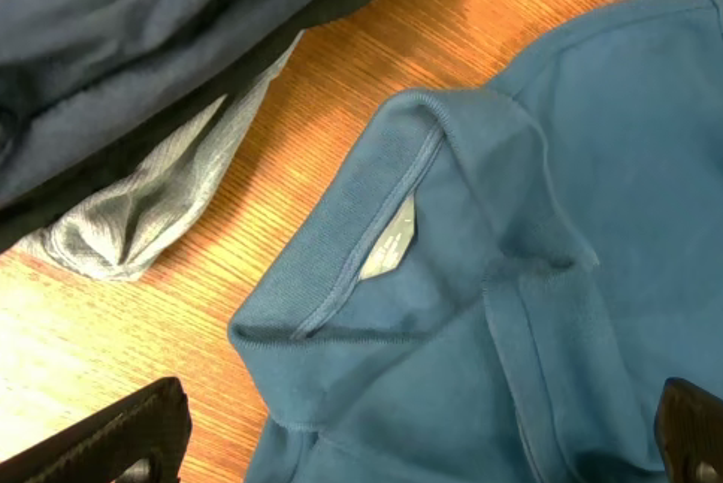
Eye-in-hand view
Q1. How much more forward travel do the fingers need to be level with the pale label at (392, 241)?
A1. Approx. 15.2 cm

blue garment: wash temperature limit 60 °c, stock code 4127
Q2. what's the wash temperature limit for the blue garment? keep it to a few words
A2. 60 °c

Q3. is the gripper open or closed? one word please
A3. open

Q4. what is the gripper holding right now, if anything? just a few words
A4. nothing, it looks empty

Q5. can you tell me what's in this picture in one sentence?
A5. a blue garment with a pale tag at its collar lies on a wooden surface, with some dark and grey fabric at the upper left and two dark gripper fingers at the bottom edges.

